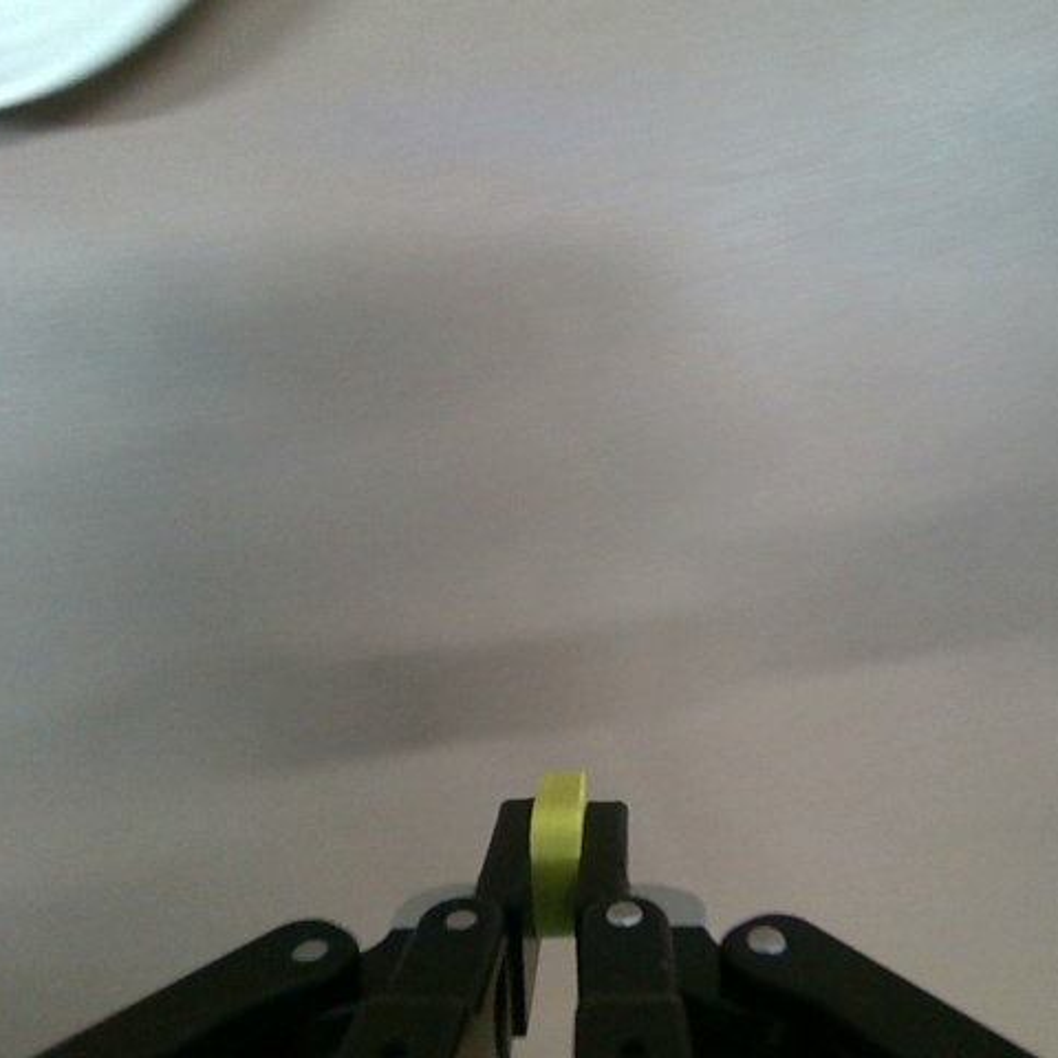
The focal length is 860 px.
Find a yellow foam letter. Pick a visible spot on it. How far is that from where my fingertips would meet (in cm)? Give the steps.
Where the fingertips would meet: pixel (563, 843), depth ≈ 16.4 cm
Yellow foam letter: pixel (556, 851), depth ≈ 13.7 cm
Forward = object depth - fingertip depth = 13.7 - 16.4 = -2.7 cm
Right of the fingertips ≈ 0.1 cm
Down from the fingertips ≈ -0.8 cm
Straight-line distance = √(forward² + right² + down²) = √((-2.7)² + 0.1² + (-0.8)²) = 2.8 cm
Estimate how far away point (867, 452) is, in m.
0.221
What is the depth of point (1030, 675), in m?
0.242
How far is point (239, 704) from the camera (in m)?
0.235
